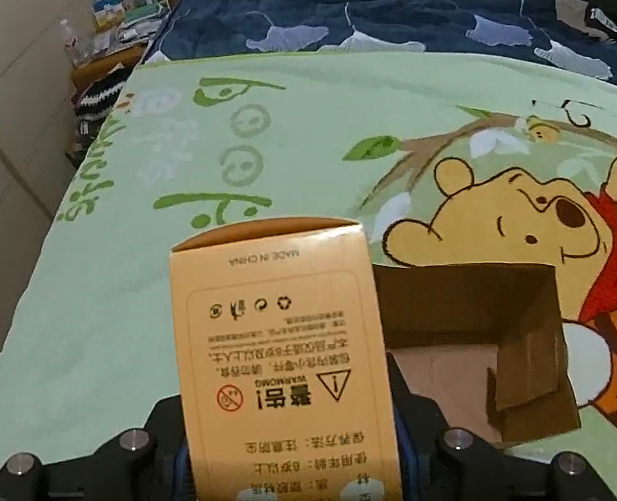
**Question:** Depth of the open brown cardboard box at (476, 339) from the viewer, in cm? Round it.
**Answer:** 40cm

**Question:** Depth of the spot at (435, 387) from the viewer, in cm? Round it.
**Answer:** 39cm

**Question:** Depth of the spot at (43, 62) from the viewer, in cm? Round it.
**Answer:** 110cm

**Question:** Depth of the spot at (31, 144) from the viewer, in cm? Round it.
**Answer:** 111cm

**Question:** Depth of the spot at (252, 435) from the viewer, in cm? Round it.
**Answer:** 8cm

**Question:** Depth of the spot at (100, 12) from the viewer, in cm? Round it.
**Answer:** 130cm

